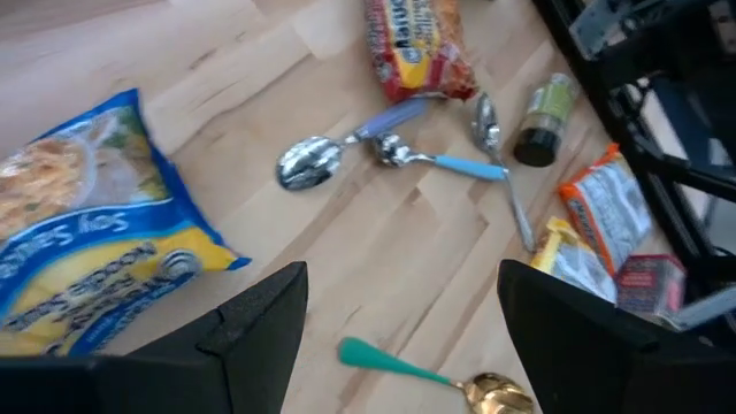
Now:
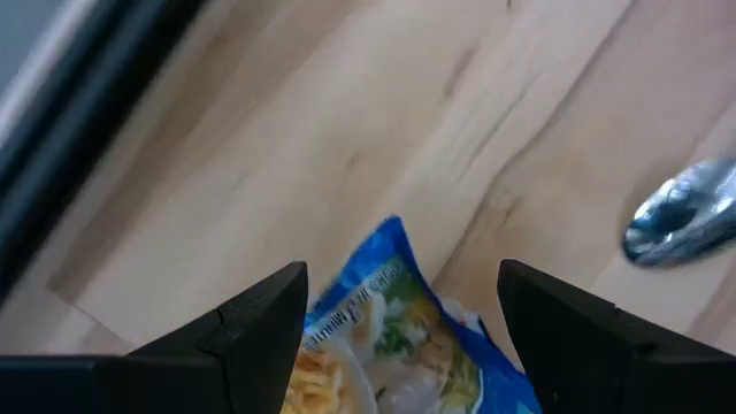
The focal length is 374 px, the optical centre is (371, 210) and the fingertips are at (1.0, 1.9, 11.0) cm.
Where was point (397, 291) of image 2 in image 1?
[126, 122]
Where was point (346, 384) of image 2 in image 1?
[77, 161]
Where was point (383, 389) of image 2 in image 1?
[104, 164]
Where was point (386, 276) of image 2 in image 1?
[121, 112]
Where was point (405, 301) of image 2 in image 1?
[131, 127]
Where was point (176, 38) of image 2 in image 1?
out of view
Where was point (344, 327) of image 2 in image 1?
[86, 132]
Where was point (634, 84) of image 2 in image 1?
[296, 96]
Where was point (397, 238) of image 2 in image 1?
[132, 99]
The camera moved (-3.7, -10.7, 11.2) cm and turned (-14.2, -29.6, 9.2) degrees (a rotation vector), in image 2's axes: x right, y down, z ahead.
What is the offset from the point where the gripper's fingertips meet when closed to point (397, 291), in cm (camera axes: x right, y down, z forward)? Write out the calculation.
Same point in image 1: (126, 122)
Lens distortion: small
Corrected for the turn = (126, 122) rotated by (14.2, 29.6, -9.2) degrees = (323, 64)
Parallax in y = 64 - 291 = -227 px
Pixels from centre = 64 - 210 = -146 px
Depth = (focal length * move down - pixels from centre * move ahead) / parallax = (374 * (-10.7) - (-146) * 11.2) / (-227) = (-4001.8 - (-1635.2)) / (-227) = -2366.6 / (-227) = 10.4 cm
Right of the camera = (x - centre x) * depth / focal length = (397 - 371) * 10.4 / 374 = 0.7 cm
Down from the camera = (y - centre y) * depth / focal length = (291 - 210) * 10.4 / 374 = 2.3 cm
Offset = (right, down, depth) - fingertips = (0.7, 2.3, 10.4) - (1.0, 1.9, 11.0) = (-0.3, 0.4, -0.6) cm
Would closing now pinch that exact spot? yes
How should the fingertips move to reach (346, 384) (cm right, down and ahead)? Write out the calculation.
Same point in image 1: (77, 161)
Lens distortion: small
Corrected for the turn = (77, 161) rotated by (14.2, 29.6, -9.2) degrees = (299, 109)
Parallax in y = 109 - 384 = -275 px
Pixels from centre = 109 - 210 = -101 px
Depth = (focal length * move down - pixels from centre * move ahead) / parallax = (374 * (-10.7) - (-101) * 11.2) / (-275) = (-4001.8 - (-1131.2)) / (-275) = -2870.6 / (-275) = 10.4 cm
Right of the camera = (x - centre x) * depth / focal length = (346 - 371) * 10.4 / 374 = -0.7 cm
Down from the camera = (y - centre y) * depth / focal length = (384 - 210) * 10.4 / 374 = 4.8 cm
Offset = (right, down, depth) - fingertips = (-0.7, 4.8, 10.4) - (1.0, 1.9, 11.0) = (-1.7, 2.9, -0.6) cm
Would closing now pinch that exact spot? no
